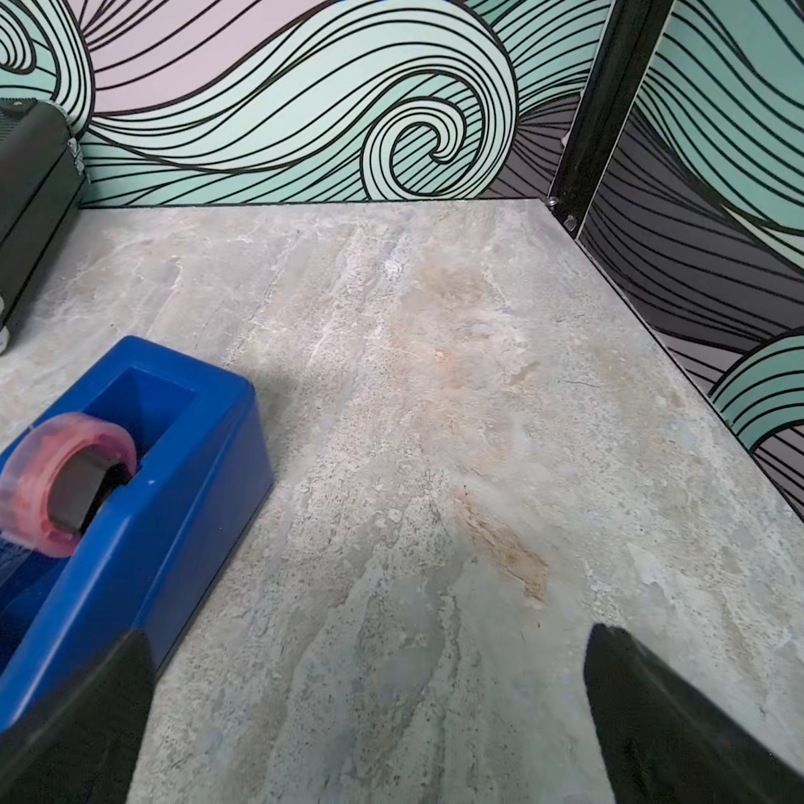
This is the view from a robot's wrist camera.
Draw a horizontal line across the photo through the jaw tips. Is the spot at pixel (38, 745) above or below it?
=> Below
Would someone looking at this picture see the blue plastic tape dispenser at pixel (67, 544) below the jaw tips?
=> No
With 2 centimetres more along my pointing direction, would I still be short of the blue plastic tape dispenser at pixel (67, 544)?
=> Yes
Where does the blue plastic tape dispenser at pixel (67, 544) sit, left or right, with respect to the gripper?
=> Left
